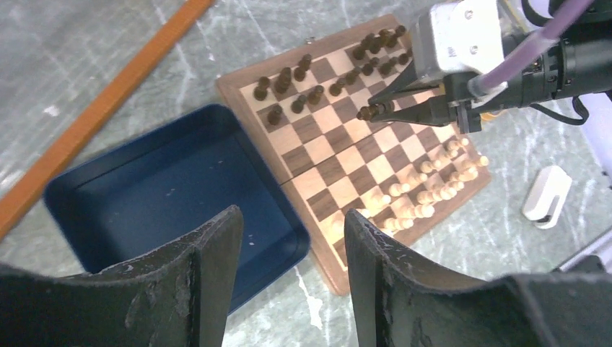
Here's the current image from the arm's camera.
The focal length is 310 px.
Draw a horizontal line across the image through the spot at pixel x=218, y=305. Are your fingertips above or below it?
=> Above
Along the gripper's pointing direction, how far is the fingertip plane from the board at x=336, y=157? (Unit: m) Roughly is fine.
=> 0.18 m
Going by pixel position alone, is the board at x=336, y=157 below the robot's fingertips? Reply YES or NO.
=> NO
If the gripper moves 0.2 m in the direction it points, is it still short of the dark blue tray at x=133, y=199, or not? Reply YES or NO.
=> NO
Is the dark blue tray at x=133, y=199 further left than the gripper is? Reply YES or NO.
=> YES
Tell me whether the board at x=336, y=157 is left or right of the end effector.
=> Right
